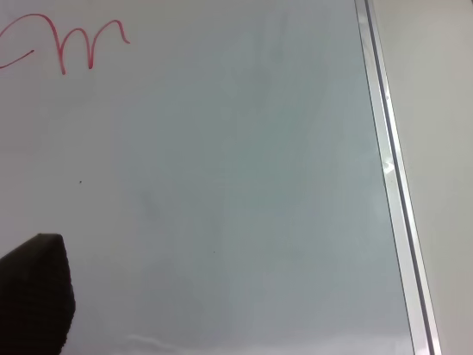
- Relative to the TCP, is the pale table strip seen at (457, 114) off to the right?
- Yep.
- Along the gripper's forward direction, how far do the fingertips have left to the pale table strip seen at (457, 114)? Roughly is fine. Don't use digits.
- Three hundred seventy-one millimetres.
